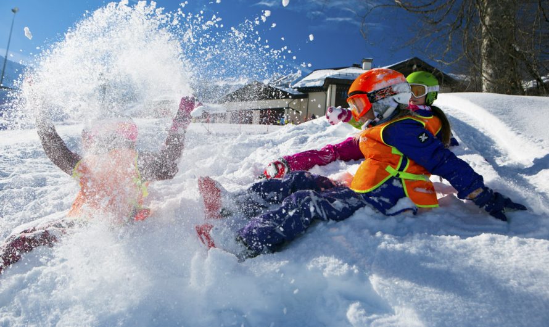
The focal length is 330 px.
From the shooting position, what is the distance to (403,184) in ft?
7.52

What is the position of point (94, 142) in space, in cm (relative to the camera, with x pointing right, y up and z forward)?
(-150, 18, 273)

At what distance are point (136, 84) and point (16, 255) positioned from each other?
251 cm

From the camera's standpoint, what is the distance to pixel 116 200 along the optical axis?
2.54 m

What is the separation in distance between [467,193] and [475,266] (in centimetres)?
75

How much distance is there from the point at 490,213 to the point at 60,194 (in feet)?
14.5

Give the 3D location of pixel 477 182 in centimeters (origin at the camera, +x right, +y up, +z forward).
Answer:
(135, -13, 217)

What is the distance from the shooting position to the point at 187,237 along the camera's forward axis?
86.7 inches

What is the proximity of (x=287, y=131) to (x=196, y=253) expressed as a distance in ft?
14.5

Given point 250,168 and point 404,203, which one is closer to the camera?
point 404,203

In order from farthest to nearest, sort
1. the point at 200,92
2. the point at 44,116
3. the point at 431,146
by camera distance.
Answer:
the point at 200,92 > the point at 44,116 > the point at 431,146

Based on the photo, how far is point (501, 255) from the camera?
5.44 feet

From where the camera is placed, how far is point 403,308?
4.51 ft

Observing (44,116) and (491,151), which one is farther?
(491,151)

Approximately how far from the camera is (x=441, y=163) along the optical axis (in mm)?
2234

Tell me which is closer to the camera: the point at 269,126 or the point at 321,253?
the point at 321,253

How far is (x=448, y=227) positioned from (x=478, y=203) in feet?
1.00

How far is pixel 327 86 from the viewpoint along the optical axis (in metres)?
23.9

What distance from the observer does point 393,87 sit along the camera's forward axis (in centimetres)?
238

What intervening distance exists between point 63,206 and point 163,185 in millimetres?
1067

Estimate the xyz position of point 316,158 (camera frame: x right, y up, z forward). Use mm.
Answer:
(427, 47, 3289)

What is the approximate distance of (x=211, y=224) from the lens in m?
2.29

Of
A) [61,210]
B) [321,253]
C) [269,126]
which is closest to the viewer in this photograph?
[321,253]
